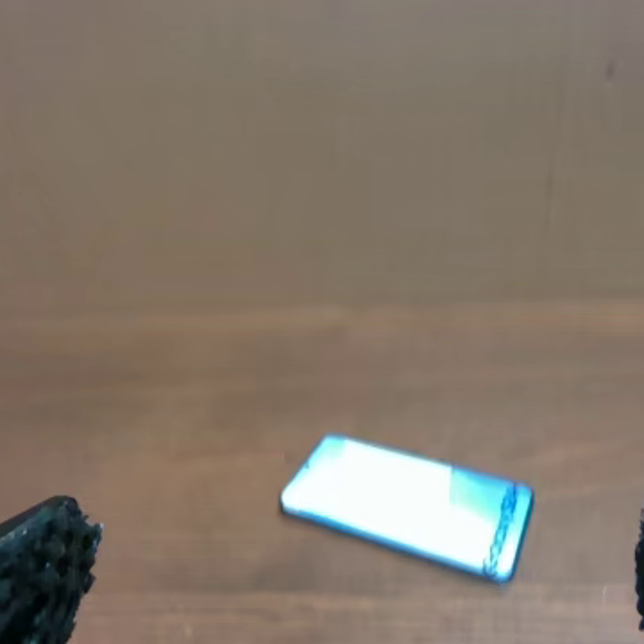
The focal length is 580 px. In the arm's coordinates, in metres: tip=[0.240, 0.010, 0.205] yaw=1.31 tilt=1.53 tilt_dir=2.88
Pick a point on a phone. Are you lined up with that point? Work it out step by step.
Phone: pixel (406, 507)
Going straight down, the gripper lands: below the picture
Error right in the picture ≈ 0.016 m
Error up in the picture ≈ 0.210 m
Picture right, in the arm's axes = (cos(yaw), sin(yaw)) = (cos(1.31), sin(1.31)) = (0.258, 0.966)
Picture up, in the arm's axes = (-sin(yaw), cos(yaw)) = (-0.966, 0.258)
Move = error right · picture right + error up · picture up = 0.016 · (0.258, 0.966) + 0.210 · (-0.966, 0.258) = (-0.199, 0.070) m
Target = tip + move = (0.240, 0.010) + (-0.199, 0.070) = (0.041, 0.080) m
Distance to move = √((-0.199)² + 0.070²) = 0.211 m
Lined up (within 0.02 m)? 0.211 ≥ 0.02, so no
